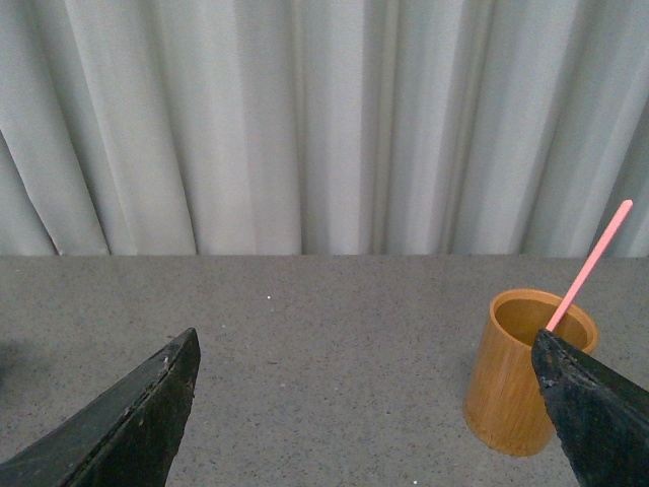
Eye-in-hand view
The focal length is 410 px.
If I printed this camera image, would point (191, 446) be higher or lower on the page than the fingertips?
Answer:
In the camera image, point (191, 446) appears lower than the fingertips.
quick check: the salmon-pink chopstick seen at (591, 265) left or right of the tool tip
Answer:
I'm going with right.
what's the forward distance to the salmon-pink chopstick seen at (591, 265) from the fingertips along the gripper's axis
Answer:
20 centimeters or so.
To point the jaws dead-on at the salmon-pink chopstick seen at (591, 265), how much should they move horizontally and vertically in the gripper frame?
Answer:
Shift 21 centimeters right and 11 centimeters down.
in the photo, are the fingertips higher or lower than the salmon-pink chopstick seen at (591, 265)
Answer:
The fingertips are lower in the photo.
